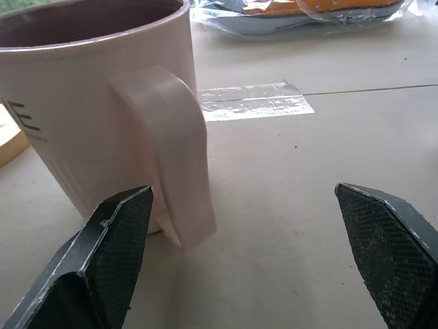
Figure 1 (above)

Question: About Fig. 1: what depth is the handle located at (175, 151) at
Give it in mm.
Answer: About 89 mm.

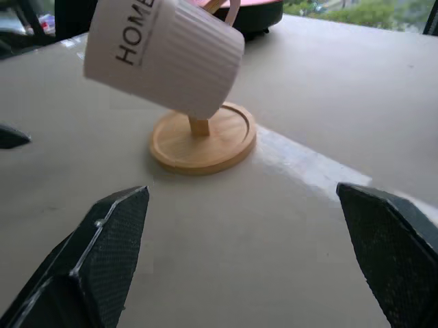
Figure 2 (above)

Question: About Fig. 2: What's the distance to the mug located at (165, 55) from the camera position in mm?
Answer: 178 mm from the camera.

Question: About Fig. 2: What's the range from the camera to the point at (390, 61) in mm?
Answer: The point at (390, 61) sits about 383 mm away.

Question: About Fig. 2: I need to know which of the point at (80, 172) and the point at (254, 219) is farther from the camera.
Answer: The point at (80, 172), it's more distant.

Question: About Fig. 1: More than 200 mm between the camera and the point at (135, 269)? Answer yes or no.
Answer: no

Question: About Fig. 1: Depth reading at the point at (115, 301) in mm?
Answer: Its depth is about 68 mm.

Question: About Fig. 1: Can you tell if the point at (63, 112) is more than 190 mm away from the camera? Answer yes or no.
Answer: no

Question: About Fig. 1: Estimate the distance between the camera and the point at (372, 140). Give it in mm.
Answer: I'd say 192 mm.

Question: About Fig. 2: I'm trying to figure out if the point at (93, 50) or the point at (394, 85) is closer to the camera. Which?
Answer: The point at (93, 50) is nearer the lens.

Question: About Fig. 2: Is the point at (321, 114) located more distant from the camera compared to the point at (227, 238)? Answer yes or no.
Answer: yes

